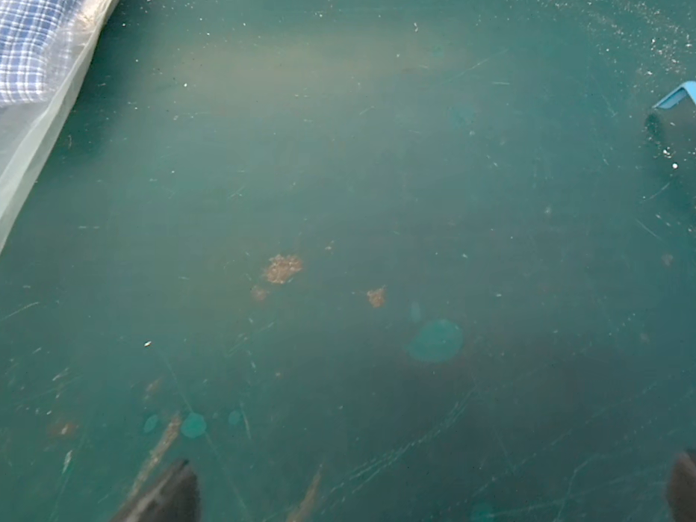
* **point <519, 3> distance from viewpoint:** 12.0 inches.
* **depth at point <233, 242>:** 9.0 inches.
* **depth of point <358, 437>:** 7.0 inches.
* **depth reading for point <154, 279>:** 8.8 inches.
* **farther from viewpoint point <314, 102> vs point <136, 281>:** Point <314, 102>.
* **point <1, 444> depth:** 7.6 inches.
